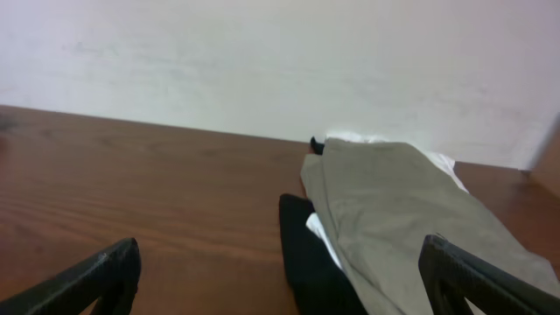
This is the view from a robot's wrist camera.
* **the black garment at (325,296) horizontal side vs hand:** Right.
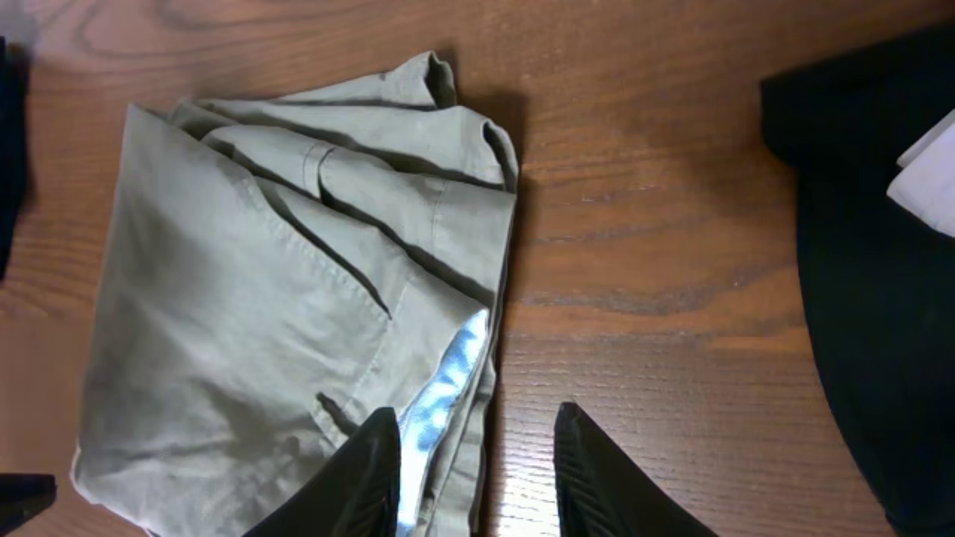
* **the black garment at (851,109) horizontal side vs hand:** Right.
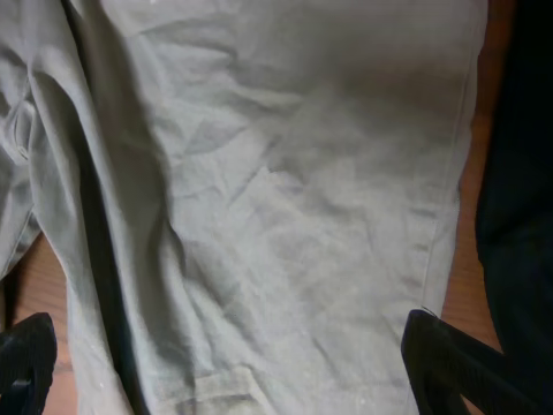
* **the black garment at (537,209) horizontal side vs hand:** Right.
